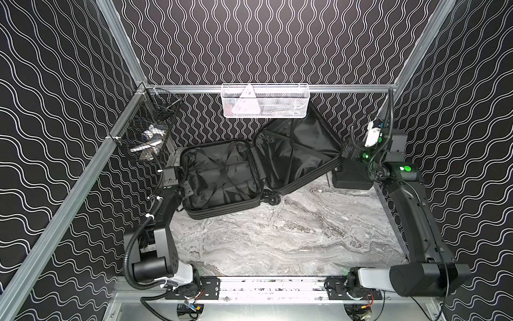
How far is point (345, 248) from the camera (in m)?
0.85
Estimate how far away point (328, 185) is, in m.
1.06
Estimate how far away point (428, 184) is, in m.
0.77
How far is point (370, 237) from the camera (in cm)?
88.4
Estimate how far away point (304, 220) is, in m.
0.94
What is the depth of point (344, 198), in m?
1.01
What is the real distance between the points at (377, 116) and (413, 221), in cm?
80.1
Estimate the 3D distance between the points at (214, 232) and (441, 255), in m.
0.76
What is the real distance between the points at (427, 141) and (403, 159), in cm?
37.3
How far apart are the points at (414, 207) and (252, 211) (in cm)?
64.9
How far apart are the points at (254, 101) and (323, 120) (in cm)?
32.3
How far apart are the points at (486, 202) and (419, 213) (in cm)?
32.5
